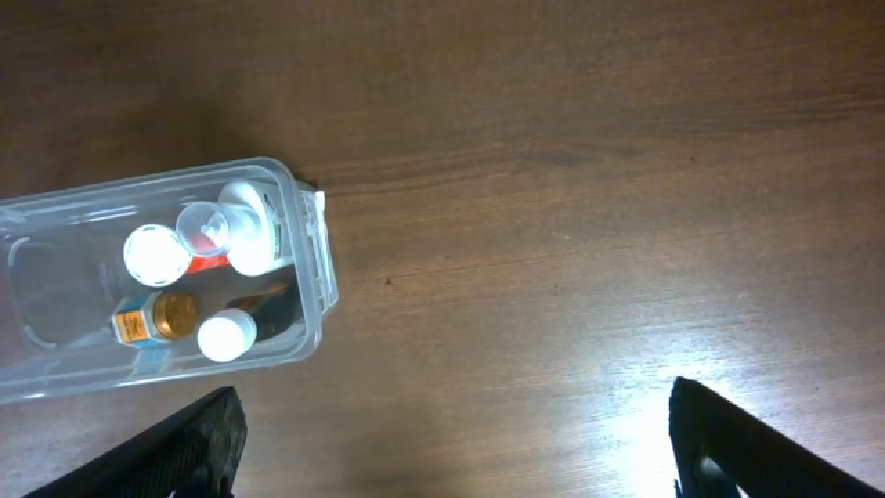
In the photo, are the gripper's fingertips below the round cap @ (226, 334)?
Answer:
Yes
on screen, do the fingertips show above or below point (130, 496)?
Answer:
Above
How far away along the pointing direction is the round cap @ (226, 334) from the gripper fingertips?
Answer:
15.6 centimeters
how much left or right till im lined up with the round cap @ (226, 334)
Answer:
Left 13.2 centimeters
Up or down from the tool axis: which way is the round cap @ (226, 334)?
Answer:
Down
